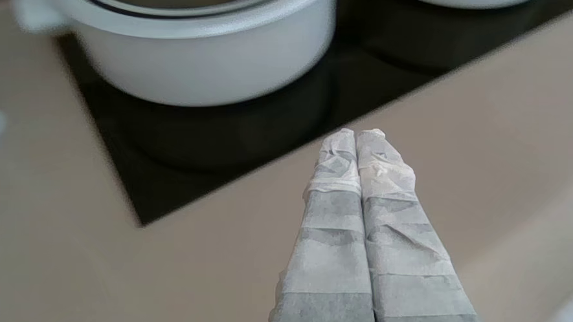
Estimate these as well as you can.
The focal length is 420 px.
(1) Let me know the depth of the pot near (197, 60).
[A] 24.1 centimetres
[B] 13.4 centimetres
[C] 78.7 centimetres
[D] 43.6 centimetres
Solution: [D]
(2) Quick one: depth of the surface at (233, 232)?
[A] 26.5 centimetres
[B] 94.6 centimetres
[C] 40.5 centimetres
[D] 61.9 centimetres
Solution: [C]
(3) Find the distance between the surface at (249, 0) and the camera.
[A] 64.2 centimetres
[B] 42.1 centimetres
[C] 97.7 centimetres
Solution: [B]
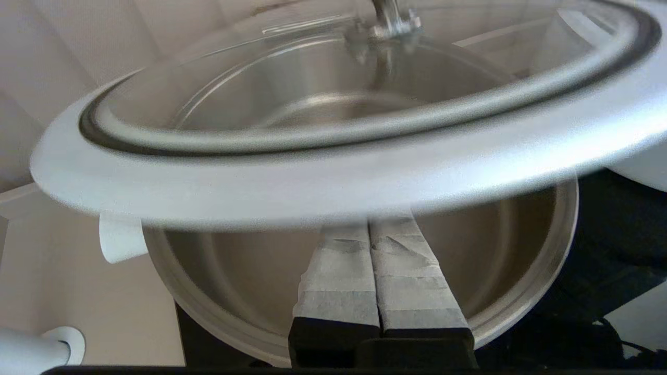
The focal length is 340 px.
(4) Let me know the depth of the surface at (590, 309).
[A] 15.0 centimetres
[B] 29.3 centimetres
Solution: [B]
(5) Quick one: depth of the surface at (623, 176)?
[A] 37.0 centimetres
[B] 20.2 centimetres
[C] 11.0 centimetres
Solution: [A]
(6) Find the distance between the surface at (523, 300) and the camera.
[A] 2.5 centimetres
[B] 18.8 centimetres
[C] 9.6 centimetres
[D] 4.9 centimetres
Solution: [B]
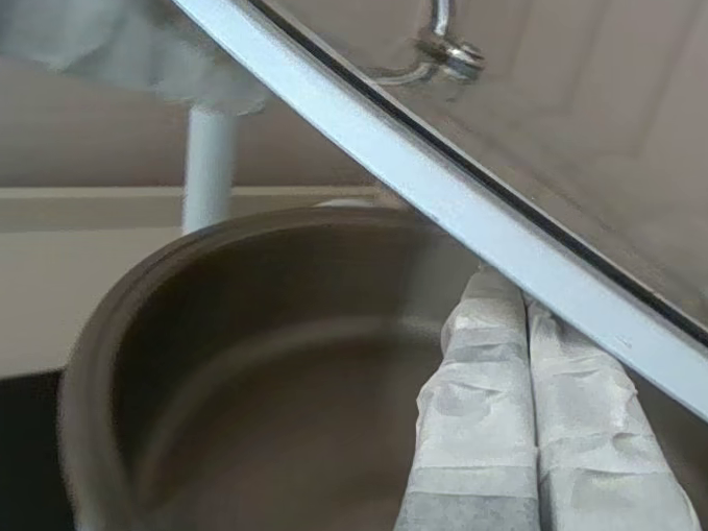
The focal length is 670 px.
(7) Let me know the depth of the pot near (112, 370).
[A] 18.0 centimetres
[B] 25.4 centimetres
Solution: [B]
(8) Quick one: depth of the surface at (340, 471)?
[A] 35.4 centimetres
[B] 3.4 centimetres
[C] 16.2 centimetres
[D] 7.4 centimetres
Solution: [A]
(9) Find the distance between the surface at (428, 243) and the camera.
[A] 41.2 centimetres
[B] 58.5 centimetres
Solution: [A]
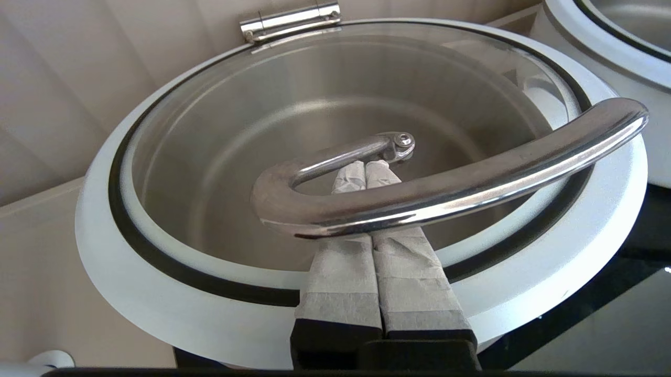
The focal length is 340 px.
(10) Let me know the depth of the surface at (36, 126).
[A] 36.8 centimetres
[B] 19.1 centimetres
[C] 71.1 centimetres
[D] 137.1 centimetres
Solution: [A]
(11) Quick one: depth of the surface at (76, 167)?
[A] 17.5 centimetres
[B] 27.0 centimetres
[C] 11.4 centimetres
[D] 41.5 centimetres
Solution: [D]
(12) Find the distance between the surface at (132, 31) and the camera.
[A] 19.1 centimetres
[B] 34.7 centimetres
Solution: [B]
